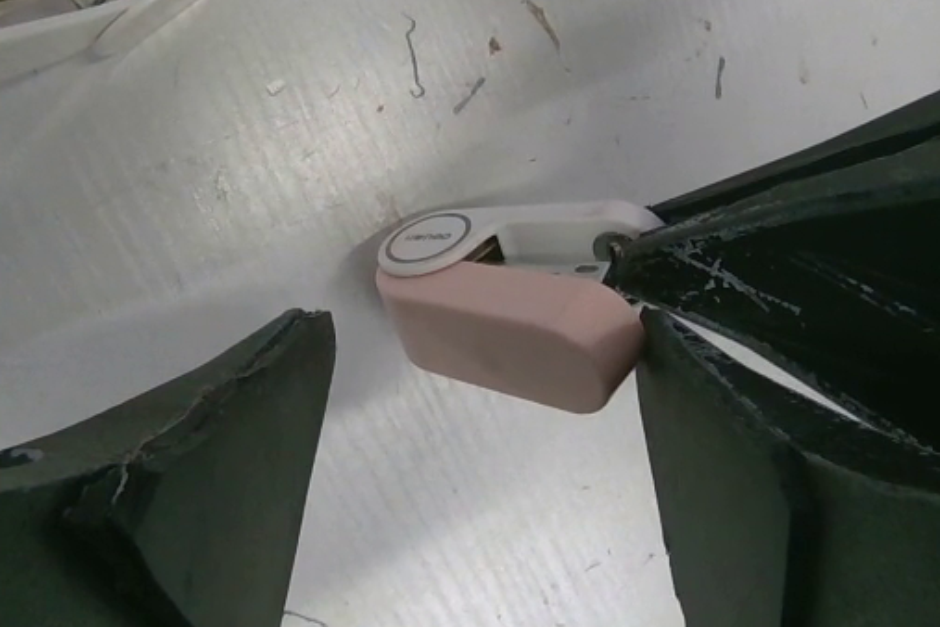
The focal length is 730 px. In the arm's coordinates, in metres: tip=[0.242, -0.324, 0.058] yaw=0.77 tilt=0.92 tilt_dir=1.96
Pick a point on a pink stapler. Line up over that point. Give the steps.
Pink stapler: pixel (499, 303)
Where the gripper would land: (477, 323)
Offset right in the picture ≈ 0.001 m
Offset up in the picture ≈ 0.006 m
Picture right, in the arm's axes = (cos(yaw), sin(yaw)) = (cos(0.77), sin(0.77)) = (0.718, 0.696)
Picture up, in the arm's axes = (-sin(yaw), cos(yaw)) = (-0.696, 0.718)
Move = offset right × picture right + offset up × picture up = 0.001 × (0.718, 0.696) + 0.006 × (-0.696, 0.718) = (-0.003, 0.005) m
New position = tip + move = (0.242, -0.324) + (-0.003, 0.005) = (0.239, -0.319) m
Distance to move = √((-0.003)² + 0.005²) = 0.006 m
Lined up already (within 0.02 m)? 0.006 < 0.02, so yes
